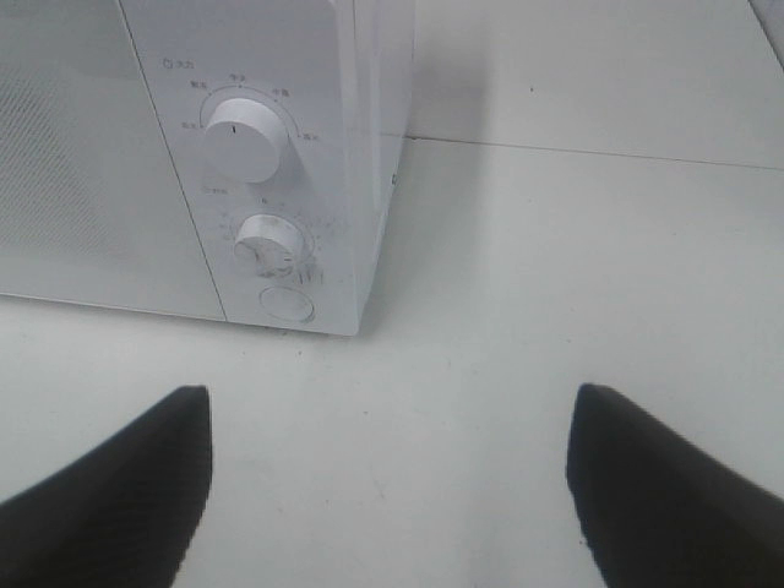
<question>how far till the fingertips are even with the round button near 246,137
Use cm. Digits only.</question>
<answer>18.5</answer>
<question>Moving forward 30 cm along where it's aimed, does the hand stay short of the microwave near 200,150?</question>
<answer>No.</answer>
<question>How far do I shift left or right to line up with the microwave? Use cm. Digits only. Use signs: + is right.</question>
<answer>-9.2</answer>
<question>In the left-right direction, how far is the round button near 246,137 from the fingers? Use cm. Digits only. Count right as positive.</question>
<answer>-6.3</answer>
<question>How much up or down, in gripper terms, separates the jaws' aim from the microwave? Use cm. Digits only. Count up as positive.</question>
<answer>1.8</answer>
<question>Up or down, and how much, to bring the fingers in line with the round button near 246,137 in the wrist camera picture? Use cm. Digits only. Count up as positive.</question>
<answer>2.8</answer>
